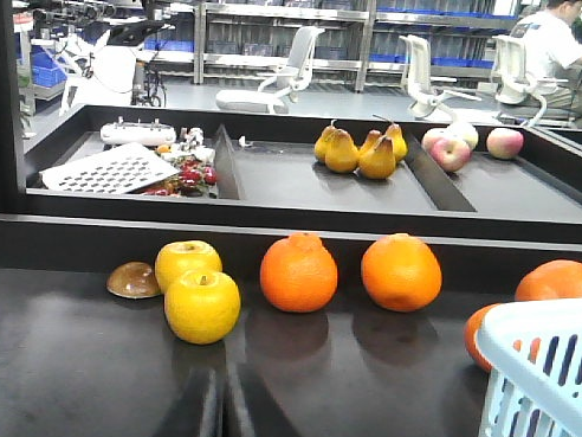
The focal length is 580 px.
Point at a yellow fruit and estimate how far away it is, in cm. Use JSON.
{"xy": [202, 301], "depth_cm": 61.9}
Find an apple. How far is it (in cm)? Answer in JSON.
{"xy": [504, 142], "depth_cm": 143.0}
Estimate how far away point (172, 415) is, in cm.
9.3
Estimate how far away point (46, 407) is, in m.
0.53
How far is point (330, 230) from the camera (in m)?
0.89
